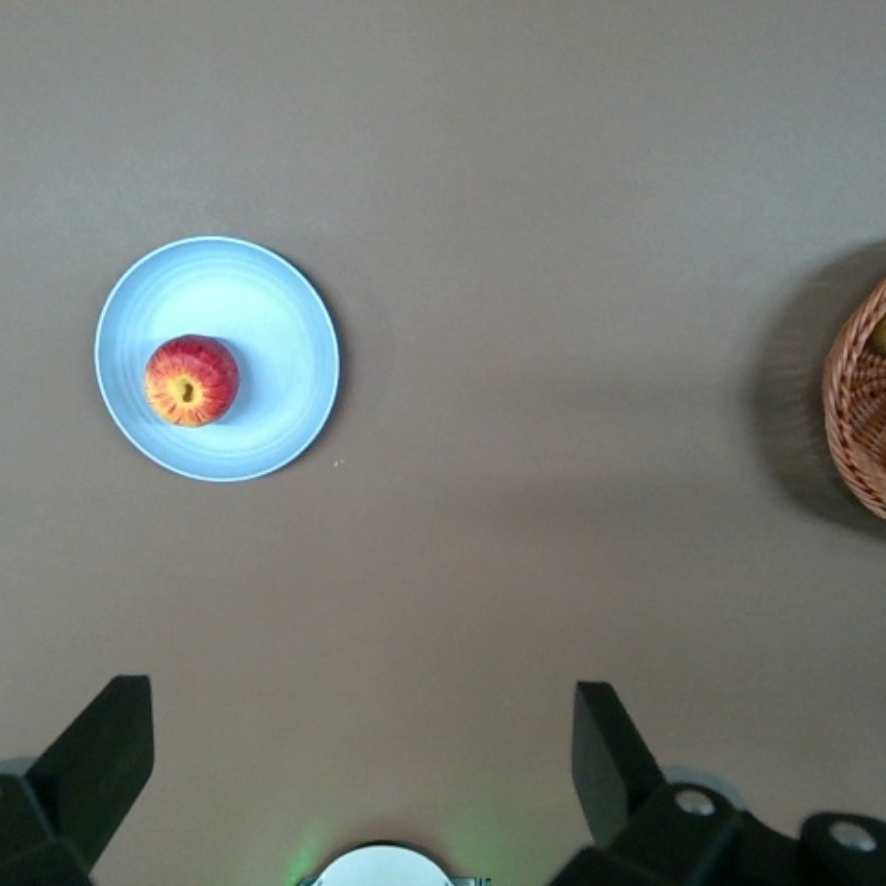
- Tell me the end-effector-frame translation to the apple. [centimetres] Leave out the unit. Count left and down and forward as positive.
= (+15.4, -8.7, +38.2)
